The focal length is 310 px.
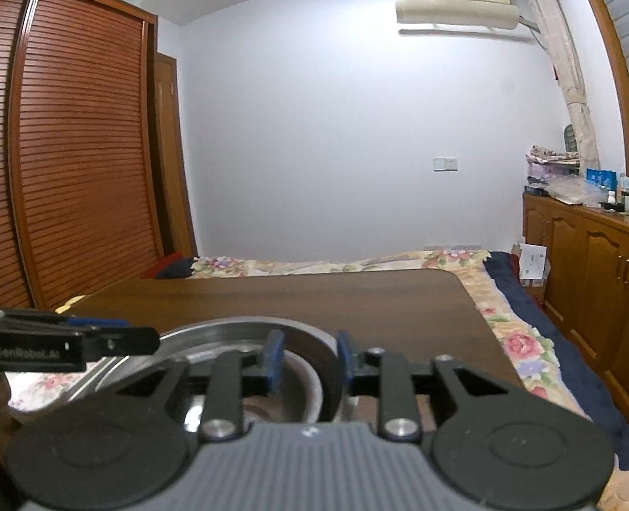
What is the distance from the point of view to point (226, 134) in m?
2.188

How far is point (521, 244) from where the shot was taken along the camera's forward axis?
1.692 meters

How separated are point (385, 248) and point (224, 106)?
1.614 meters

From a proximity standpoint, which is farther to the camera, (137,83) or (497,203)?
(497,203)

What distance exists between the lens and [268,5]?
71.90 inches

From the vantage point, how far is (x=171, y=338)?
184mm

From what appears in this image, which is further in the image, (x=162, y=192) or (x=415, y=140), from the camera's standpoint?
(x=415, y=140)

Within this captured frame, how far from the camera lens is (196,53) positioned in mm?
2055

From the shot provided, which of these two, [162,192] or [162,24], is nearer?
[162,192]

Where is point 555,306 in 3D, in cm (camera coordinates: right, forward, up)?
(137.1, 135.6, -27.7)

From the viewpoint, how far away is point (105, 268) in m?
1.017

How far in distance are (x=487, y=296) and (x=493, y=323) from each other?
184 mm

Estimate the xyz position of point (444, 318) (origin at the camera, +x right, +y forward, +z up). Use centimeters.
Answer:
(14.2, 31.3, -6.7)

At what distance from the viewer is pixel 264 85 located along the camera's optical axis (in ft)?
6.640

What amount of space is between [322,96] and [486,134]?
3.791 ft

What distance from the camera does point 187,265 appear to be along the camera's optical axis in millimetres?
1410

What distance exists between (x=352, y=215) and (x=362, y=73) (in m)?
1.016

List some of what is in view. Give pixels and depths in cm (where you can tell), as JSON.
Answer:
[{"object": "floral cover", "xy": [520, 341], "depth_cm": 64.3}, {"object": "smaller bowl", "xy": [297, 388]}]
